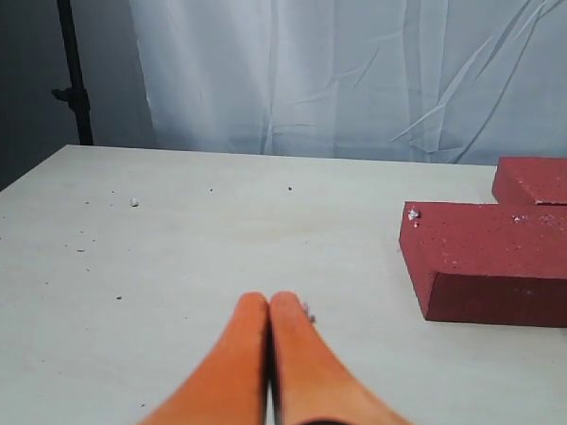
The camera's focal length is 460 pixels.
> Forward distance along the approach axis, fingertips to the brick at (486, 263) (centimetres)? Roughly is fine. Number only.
24
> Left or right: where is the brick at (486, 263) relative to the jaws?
right
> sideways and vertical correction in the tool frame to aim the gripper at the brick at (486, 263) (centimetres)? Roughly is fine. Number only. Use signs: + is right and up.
[18, -11]
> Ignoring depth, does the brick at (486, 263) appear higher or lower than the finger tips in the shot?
higher
